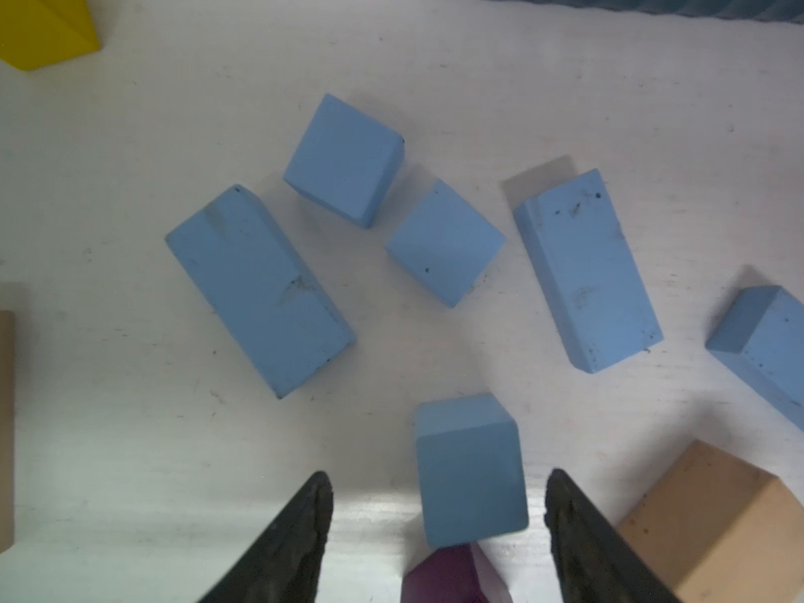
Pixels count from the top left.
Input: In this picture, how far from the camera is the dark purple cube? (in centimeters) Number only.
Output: 10.7
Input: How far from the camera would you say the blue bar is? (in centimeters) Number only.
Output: 10.7
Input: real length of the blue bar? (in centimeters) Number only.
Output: 6.0
